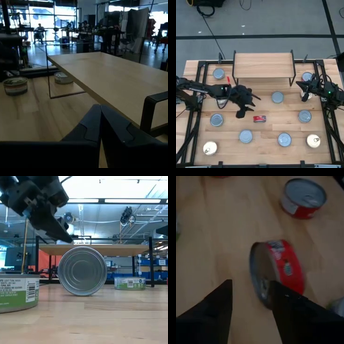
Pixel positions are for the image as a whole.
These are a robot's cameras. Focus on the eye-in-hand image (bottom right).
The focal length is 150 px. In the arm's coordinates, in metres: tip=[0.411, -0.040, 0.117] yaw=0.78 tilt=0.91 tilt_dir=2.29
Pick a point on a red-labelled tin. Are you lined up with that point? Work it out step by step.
Red-labelled tin: pixel (280, 269)
Where the gripper would land, going straight down: (241, 319)
Gap right in the picture ≈ 0.034 m
Gap up in the picture ≈ 0.031 m
Picture right, in the arm's axes = (cos(yaw), sin(yaw)) = (cos(0.78), sin(0.78)) = (0.711, 0.703)
Picture up, in the arm's axes = (-sin(yaw), cos(yaw)) = (-0.703, 0.711)
Move = gap right × picture right + gap up × picture up = 0.034 × (0.711, 0.703) + 0.031 × (-0.703, 0.711) = (0.002, 0.046) m
New position = tip + move = (0.411, -0.040) + (0.002, 0.046) = (0.413, 0.006) m
Distance to move = √(0.002² + 0.046²) = 0.046 m
Lined up (within 0.02 m)? 0.046 ≥ 0.02, so no
